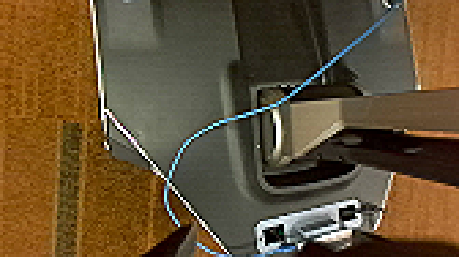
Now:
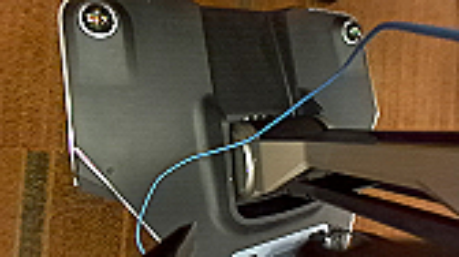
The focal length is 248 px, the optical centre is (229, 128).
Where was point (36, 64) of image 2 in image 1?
[68, 37]
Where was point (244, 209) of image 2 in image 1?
[272, 178]
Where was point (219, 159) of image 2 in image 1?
[247, 124]
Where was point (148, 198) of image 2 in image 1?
[176, 162]
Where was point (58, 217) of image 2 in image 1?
[91, 185]
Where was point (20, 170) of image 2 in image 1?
[56, 140]
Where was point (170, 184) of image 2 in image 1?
[197, 149]
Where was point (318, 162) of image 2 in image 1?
[355, 120]
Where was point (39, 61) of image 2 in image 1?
[70, 34]
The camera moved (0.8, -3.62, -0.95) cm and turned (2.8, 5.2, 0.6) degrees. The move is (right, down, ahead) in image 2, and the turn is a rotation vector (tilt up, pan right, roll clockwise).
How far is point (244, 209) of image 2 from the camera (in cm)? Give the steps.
In image 1: (272, 178)
Lens distortion: small
Corrected for the turn = (272, 178) rotated by (-2.8, -5.2, -0.6) degrees = (250, 190)
Disparity in y = 190 - 209 = -19 px
Pixels from centre = 190 - 128 = 62 px
Depth = (focal length * move down - pixels from centre * move ahead) / disparity = (248 * (-3.62) - 62 * (-0.95)) / (-19) = (-897.76 - (-58.9)) / (-19) = -838.86 / (-19) = 44.2 cm
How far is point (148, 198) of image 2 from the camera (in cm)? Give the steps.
In image 1: (176, 162)
Lens distortion: small
Corrected for the turn = (176, 162) rotated by (-2.8, -5.2, -0.6) degrees = (152, 176)
Disparity in y = 176 - 198 = -22 px
Pixels from centre = 176 - 128 = 48 px
Depth = (focal length * move down - pixels from centre * move ahead) / disparity = (248 * (-3.62) - 48 * (-0.95)) / (-22) = (-897.76 - (-45.6)) / (-22) = -852.16 / (-22) = 38.7 cm
